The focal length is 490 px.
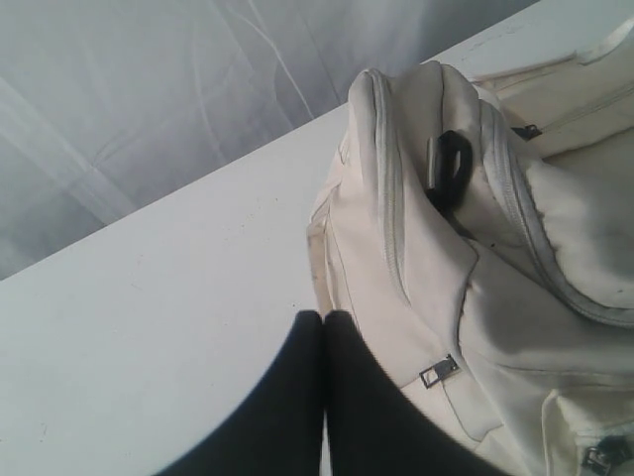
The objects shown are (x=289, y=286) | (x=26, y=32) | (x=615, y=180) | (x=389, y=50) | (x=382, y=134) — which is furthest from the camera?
(x=389, y=50)

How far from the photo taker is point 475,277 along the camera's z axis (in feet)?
0.692

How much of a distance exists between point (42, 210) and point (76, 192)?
6.5 centimetres

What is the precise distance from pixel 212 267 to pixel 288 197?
0.121 metres

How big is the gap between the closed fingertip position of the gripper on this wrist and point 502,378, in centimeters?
11.8

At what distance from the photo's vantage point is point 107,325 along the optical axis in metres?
0.556

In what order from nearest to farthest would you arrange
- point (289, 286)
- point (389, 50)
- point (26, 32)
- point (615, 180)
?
point (615, 180), point (289, 286), point (26, 32), point (389, 50)

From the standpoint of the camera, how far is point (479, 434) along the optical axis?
0.274m

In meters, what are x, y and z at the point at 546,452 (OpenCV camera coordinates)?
(0.103, 0.106, 0.221)

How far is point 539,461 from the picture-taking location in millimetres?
227

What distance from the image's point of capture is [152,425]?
0.439 meters

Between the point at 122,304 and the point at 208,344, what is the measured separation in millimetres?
154

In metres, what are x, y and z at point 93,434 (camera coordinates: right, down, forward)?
(-0.206, 0.203, 0.458)

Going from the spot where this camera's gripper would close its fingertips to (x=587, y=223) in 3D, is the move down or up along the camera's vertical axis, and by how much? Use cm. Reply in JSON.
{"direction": "up", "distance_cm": 2.9}

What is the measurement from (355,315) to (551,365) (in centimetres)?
19.8

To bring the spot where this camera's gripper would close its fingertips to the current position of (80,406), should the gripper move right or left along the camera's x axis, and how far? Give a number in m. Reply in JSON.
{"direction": "left", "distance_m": 0.234}

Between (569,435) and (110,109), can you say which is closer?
(569,435)

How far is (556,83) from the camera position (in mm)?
481

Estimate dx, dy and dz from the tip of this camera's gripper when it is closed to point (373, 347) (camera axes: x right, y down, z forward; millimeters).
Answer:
(40, 62, 230)

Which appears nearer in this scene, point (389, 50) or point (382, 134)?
point (382, 134)

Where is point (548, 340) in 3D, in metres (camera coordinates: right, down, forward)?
(0.093, 0.050, 0.197)

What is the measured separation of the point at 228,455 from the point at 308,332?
4.0 centimetres

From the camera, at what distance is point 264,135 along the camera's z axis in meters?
0.778

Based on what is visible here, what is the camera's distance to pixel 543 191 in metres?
0.234

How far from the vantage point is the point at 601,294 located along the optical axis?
0.201 m

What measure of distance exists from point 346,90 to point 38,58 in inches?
16.68
